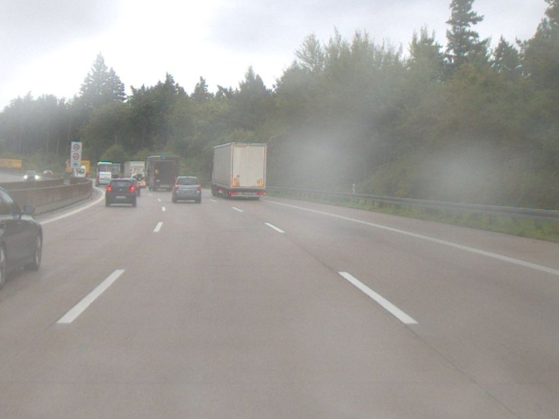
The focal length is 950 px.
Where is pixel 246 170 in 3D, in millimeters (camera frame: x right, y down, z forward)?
(-2385, -2678, 67637)

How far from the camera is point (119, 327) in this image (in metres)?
9.72

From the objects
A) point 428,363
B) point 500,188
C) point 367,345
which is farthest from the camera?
point 500,188

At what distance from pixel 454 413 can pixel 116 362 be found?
304 cm

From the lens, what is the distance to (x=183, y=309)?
36.5 ft

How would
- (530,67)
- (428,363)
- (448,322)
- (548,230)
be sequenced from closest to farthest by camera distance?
(428,363), (448,322), (548,230), (530,67)

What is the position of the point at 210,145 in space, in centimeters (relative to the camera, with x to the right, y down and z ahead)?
(-488, -430, 6752)

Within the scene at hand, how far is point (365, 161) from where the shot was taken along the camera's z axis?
75640mm

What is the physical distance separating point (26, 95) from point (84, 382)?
4331 mm

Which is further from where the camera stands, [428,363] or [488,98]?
[488,98]

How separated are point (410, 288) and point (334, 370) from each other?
238 inches

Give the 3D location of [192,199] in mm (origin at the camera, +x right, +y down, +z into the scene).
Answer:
(-6174, -686, 67481)

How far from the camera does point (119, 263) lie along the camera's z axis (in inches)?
671

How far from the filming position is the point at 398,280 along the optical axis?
47.4 feet

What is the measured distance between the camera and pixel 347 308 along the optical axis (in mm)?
11548

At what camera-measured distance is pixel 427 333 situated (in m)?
9.56

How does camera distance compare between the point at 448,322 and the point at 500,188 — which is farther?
the point at 500,188

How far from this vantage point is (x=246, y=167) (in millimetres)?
67645

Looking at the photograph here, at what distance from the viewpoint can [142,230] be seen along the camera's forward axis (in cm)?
2743

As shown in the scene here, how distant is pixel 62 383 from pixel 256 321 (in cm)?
364

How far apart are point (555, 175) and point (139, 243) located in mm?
21687

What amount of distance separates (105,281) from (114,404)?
25.1 ft
